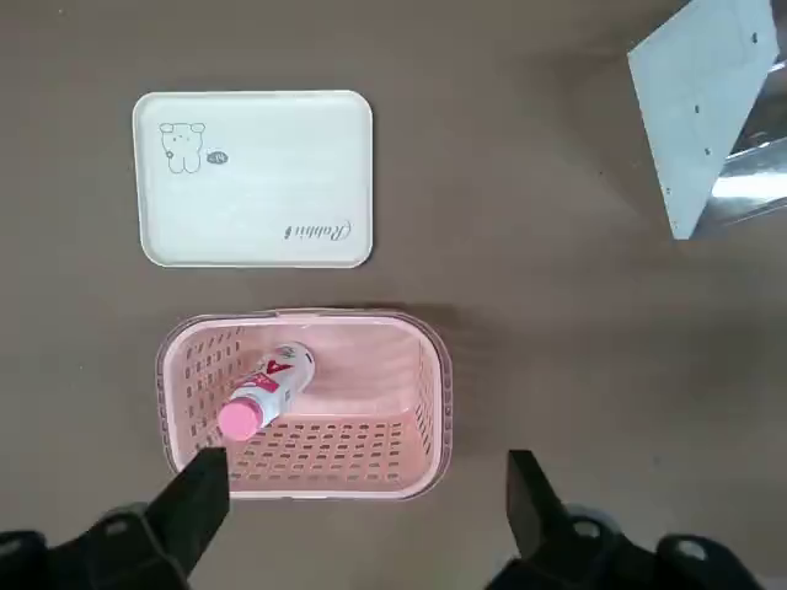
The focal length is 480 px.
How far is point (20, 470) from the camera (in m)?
0.695
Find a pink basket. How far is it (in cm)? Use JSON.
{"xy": [367, 429], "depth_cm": 62.9}
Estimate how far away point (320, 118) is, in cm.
60.2
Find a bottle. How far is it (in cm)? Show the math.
Location: (263, 393)
Endpoints: (247, 376), (285, 410)
Size in pixels = sqrt((285 - 247)^2 + (410 - 376)^2) = 51 px
Physical size: about 5.4 cm
Depth = focal length * physical size / size in pixels = 480 * 5.4 / 51 = 50.8 cm
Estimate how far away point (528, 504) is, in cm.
11.4
